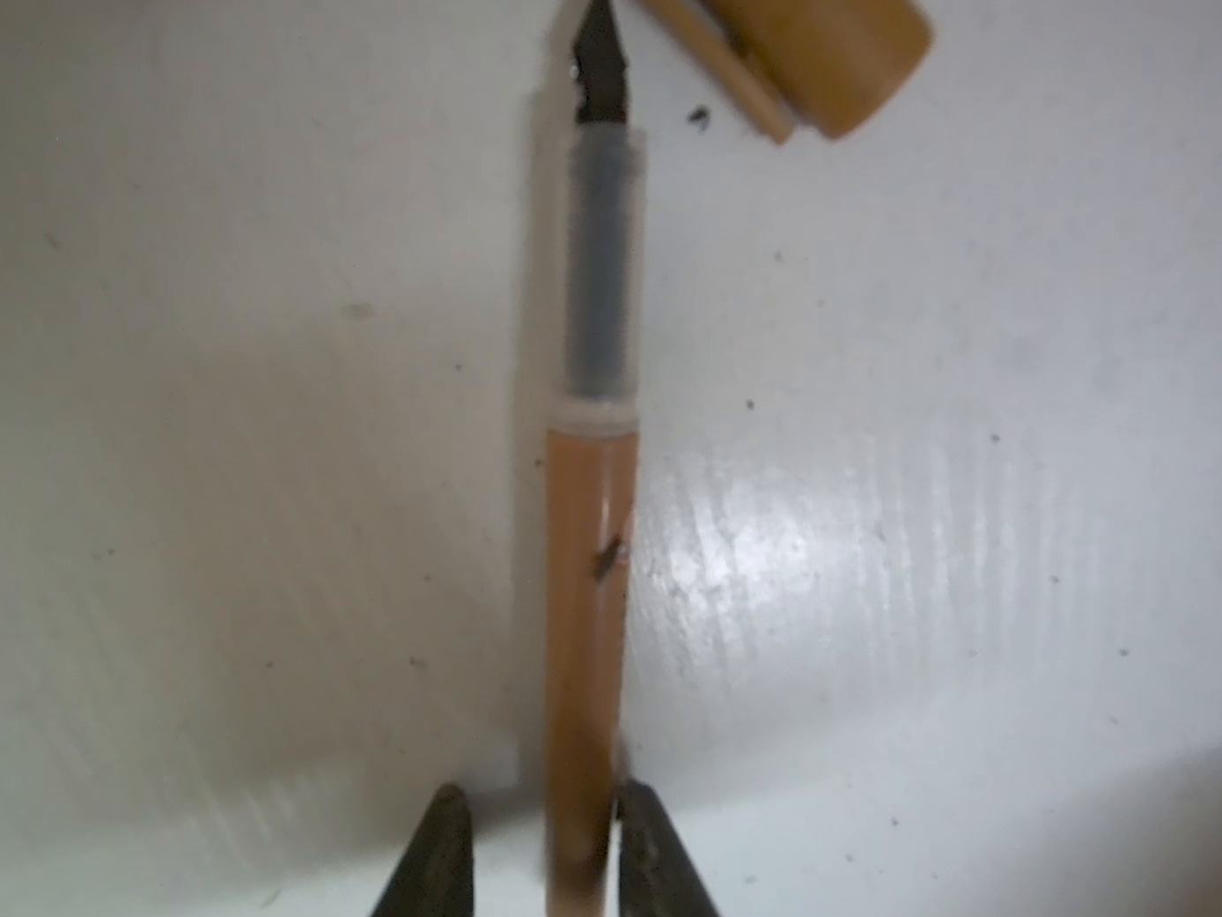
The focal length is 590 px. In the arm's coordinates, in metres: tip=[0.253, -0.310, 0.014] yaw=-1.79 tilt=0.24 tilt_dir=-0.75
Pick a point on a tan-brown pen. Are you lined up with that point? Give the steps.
Tan-brown pen: at (588, 599)
Going straight down, the gripper lands at: (544, 826)
Offset right in the image ≈ 0.006 m
Offset up in the image ≈ 0.038 m
Image right, in the arm's axes = (cos(yaw), sin(yaw)) = (cos(-1.79), sin(-1.79)) = (-0.217, -0.976)
Image up, in the arm's axes = (-sin(yaw), cos(yaw)) = (0.976, -0.217)
Move = offset right × image right + offset up × image up = 0.006 × (-0.217, -0.976) + 0.038 × (0.976, -0.217) = (0.036, -0.014) m
New position = tip + move = (0.253, -0.310) + (0.036, -0.014) = (0.289, -0.324) m
Length of the move = √(0.036² + (-0.014)²) = 0.039 m
Lined up (within 0.02 m)? 0.039 ≥ 0.02, so no
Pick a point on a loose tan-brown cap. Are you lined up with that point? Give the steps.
Loose tan-brown cap: at (802, 40)
Going straight down, the gripper lands at: (544, 826)
Offset right in the image ≈ 0.026 m
Offset up in the image ≈ 0.099 m
Image right, in the arm's axes = (cos(yaw), sin(yaw)) = (cos(-1.79), sin(-1.79)) = (-0.217, -0.976)
Image up, in the arm's axes = (-sin(yaw), cos(yaw)) = (0.976, -0.217)
Move = offset right × image right + offset up × image up = 0.026 × (-0.217, -0.976) + 0.099 × (0.976, -0.217) = (0.091, -0.047) m
New position = tip + move = (0.253, -0.310) + (0.091, -0.047) = (0.344, -0.357) m
Length of the move = √(0.091² + (-0.047)²) = 0.102 m
Lined up (within 0.02 m)? 0.102 ≥ 0.02, so no
